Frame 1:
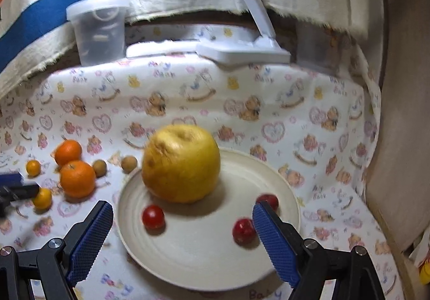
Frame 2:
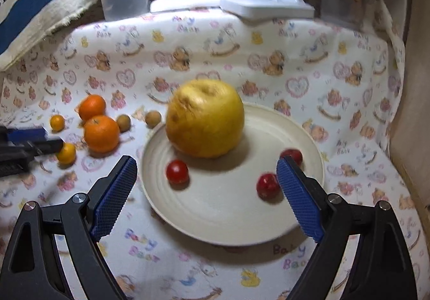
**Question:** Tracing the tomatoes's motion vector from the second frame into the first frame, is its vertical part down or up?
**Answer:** down

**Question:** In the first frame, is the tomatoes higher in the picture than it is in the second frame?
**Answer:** no

